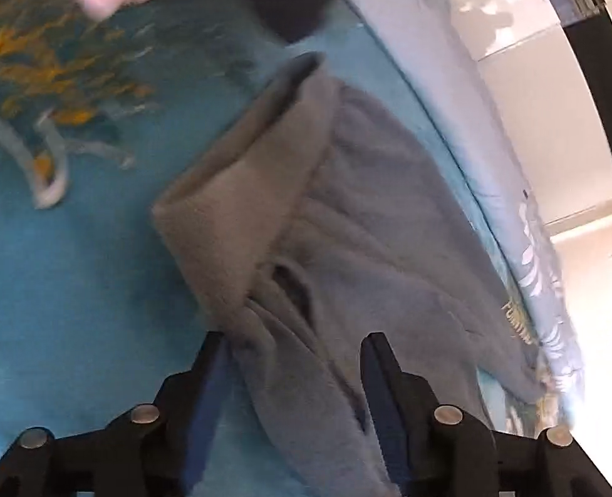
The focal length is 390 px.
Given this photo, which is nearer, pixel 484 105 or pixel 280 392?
pixel 280 392

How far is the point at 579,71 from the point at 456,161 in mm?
1474

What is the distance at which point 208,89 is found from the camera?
20.8 centimetres

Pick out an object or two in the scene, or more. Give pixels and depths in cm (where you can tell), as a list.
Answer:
- wardrobe (567, 19): 291.8 cm
- teal floral blanket (4, 269): 10.3 cm
- grey fleece garment (348, 238)

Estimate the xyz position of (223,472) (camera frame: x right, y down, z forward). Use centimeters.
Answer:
(-3.5, 9.9, 14.6)

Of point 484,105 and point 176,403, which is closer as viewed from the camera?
point 176,403

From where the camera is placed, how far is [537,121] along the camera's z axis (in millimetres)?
1657

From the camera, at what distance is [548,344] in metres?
0.873

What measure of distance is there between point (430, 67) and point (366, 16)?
0.472 feet

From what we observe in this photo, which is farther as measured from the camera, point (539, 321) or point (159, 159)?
point (539, 321)

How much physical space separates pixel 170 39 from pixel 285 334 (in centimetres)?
17.9

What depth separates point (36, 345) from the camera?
0.105 metres

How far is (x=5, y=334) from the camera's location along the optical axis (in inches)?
3.86

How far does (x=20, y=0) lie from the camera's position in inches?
4.62

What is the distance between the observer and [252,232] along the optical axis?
17.9cm

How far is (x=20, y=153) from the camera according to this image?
0.115 metres

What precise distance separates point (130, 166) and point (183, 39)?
0.105 metres

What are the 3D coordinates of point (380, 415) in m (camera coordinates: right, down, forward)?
(0.020, 0.044, 0.094)
